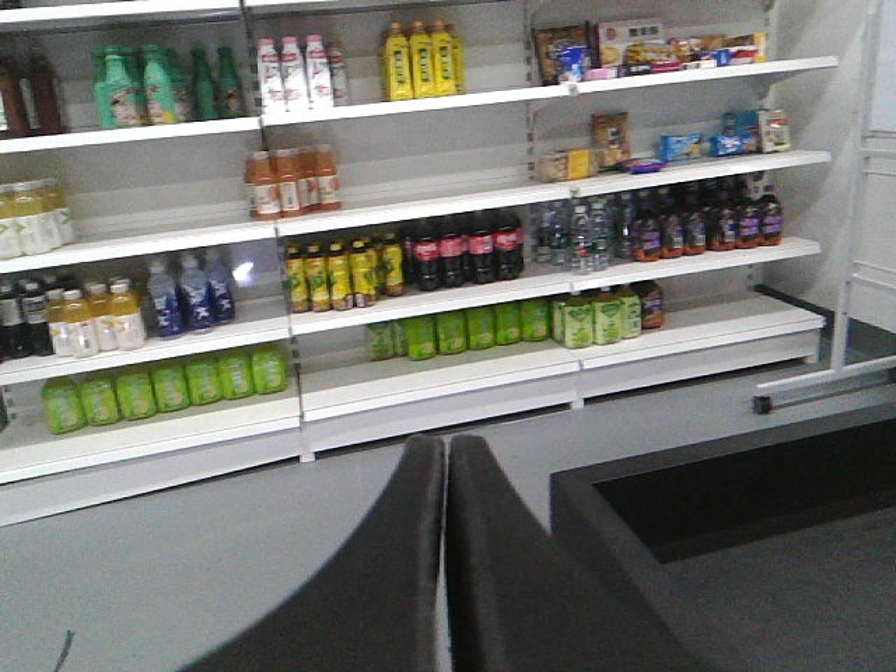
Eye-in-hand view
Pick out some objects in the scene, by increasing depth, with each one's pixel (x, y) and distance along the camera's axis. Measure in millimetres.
- green bottle: [160, 95]; 1798 mm
- green bottle: [184, 101]; 1876 mm
- white metal shelf: [139, 242]; 1899 mm
- yellow bottle: [396, 53]; 1945 mm
- yellow bottle: [420, 42]; 1949 mm
- blue bottle: [161, 287]; 1954 mm
- yellow bottle: [443, 42]; 1968 mm
- white metal shelf: [28, 450]; 1973 mm
- blue bottle: [193, 283]; 1980 mm
- green bottle: [203, 86]; 2001 mm
- green bottle: [97, 392]; 2028 mm
- green bottle: [63, 410]; 2033 mm
- green bottle: [231, 102]; 2048 mm
- blue bottle: [223, 301]; 2061 mm
- orange juice bottle: [326, 175]; 2076 mm
- white metal shelf: [259, 321]; 2086 mm
- dark cola bottle: [451, 240]; 2163 mm
- white metal shelf: [538, 280]; 2236 mm

